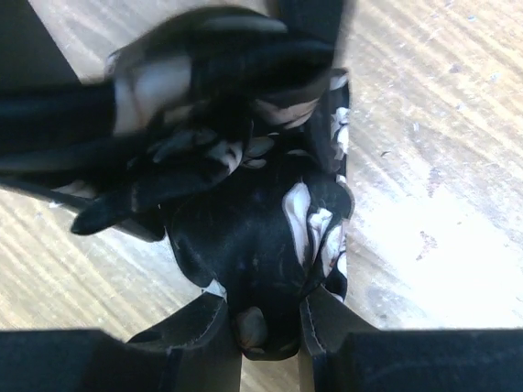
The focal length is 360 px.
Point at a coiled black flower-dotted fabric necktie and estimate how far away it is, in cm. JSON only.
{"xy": [208, 139], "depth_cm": 8.3}
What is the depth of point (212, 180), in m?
0.08
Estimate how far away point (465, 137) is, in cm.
15.8
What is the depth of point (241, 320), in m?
0.10
